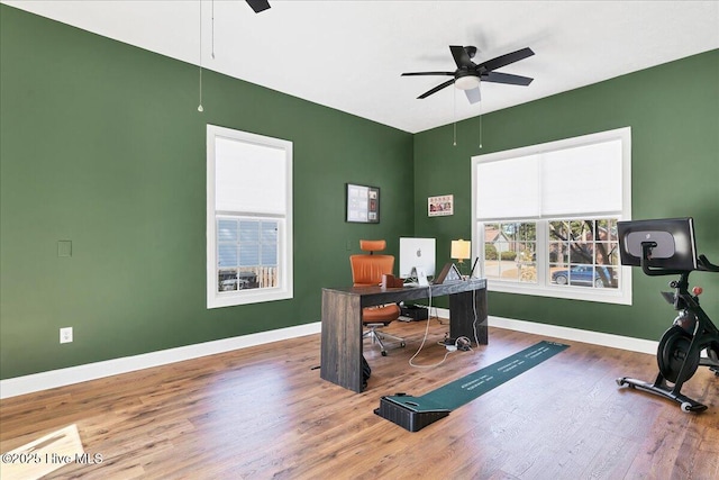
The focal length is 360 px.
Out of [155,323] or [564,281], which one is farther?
[564,281]

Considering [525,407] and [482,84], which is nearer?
[525,407]

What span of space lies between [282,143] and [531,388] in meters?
3.81

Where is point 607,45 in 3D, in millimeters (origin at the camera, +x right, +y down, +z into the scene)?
(2400, -1883, 3498)

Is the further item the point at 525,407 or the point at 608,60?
the point at 608,60

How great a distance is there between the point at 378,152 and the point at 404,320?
2.70 metres

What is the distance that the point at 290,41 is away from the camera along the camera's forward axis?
11.2 ft

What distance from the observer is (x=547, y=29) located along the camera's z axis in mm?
3242

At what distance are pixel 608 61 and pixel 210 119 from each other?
4.31 metres

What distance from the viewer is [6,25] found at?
292 cm

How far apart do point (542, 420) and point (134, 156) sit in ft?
13.5

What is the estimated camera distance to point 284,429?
2.36 meters

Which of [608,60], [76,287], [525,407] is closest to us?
[525,407]

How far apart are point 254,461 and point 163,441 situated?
2.14 ft

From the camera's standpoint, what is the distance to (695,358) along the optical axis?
2.70 meters

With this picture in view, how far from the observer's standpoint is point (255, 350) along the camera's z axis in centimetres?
412

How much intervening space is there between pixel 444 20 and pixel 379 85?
140cm

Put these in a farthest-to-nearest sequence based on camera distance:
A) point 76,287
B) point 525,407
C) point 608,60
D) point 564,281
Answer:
point 564,281 > point 608,60 > point 76,287 > point 525,407

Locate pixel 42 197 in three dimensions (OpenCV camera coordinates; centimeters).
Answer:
(-267, -36, 304)

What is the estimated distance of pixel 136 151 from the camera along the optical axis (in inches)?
138

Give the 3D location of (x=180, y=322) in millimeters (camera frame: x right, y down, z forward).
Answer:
(-1870, 856, 3768)

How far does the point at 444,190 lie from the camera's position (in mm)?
5875

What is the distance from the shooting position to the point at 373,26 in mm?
3193
